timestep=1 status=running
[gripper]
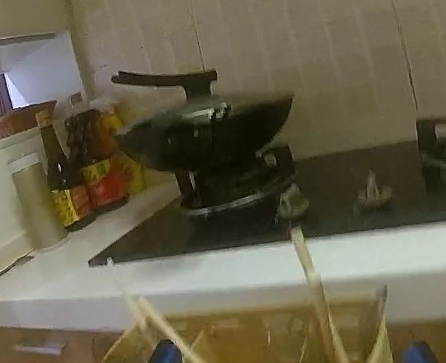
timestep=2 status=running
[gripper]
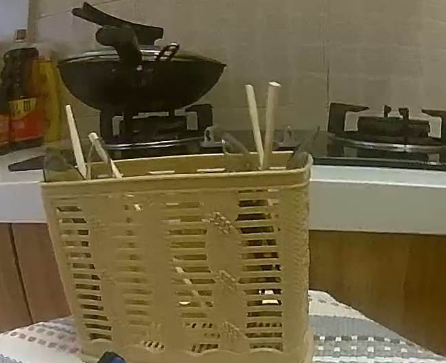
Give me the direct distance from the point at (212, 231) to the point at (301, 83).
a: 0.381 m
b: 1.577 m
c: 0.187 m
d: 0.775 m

d

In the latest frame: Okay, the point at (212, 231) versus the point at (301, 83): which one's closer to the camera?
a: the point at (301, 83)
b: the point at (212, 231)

b

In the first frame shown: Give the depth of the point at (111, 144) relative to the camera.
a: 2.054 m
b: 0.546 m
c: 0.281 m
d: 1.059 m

d

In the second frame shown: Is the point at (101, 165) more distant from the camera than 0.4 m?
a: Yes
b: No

b

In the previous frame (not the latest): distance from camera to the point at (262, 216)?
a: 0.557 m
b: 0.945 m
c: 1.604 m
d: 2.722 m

a

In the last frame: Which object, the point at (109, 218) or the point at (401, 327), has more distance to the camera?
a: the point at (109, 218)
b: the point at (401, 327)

b

